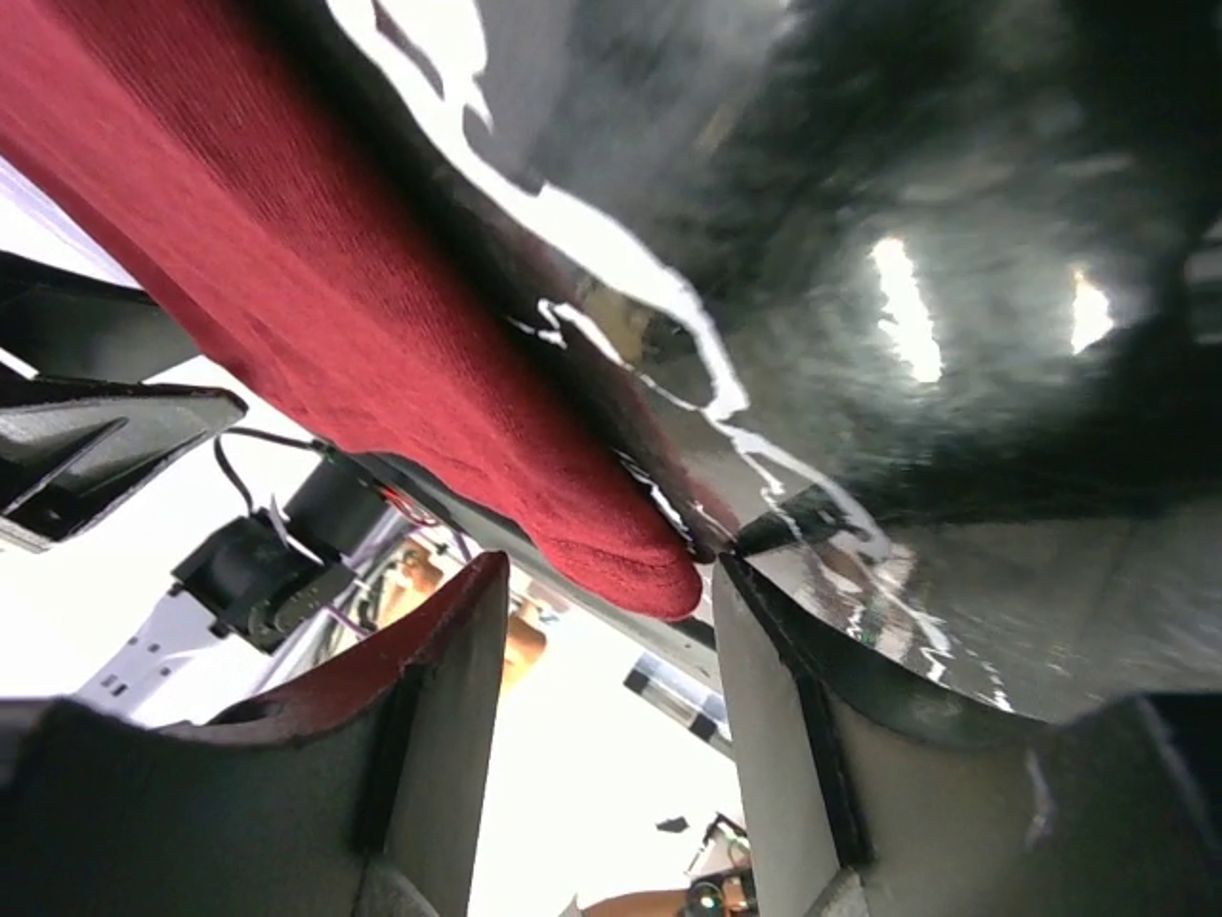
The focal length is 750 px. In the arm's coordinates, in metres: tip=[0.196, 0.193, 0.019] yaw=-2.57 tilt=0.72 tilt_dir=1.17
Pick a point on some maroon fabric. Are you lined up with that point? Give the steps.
Maroon fabric: pixel (155, 115)
Where the gripper would land if lowered vertically: (625, 542)
Error right in the picture ≈ -0.056 m
Error up in the picture ≈ 0.086 m
Picture right, in the arm's axes = (cos(yaw), sin(yaw)) = (cos(-2.57), sin(-2.57)) = (-0.841, -0.541)
Picture up, in the arm's axes = (-sin(yaw), cos(yaw)) = (0.541, -0.841)
Move = error right · picture right + error up · picture up = -0.056 · (-0.841, -0.541) + 0.086 · (0.541, -0.841) = (0.094, -0.042) m
Target = tip + move = (0.196, 0.193) + (0.094, -0.042) = (0.290, 0.151) m
Distance to move = √(0.094² + (-0.042)²) = 0.103 m
Lined up (within 0.02 m)? 0.103 ≥ 0.02, so no
